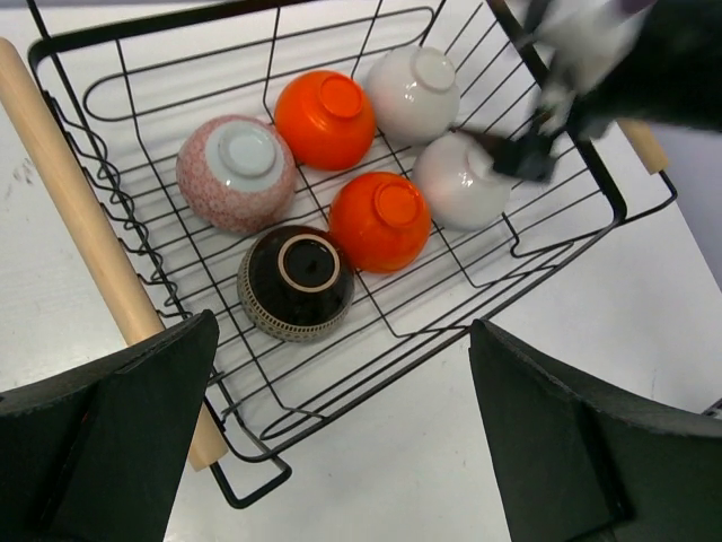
Query: Where would you grab the pale pinkish bowl at pixel x=234, y=166, its right or left side, to pull it out toward the nearest side edge of the image?
Result: left
Query: Suppose you trimmed away the left half of the picture. Would most of the pale pinkish bowl at pixel x=234, y=166 remain?
Result: no
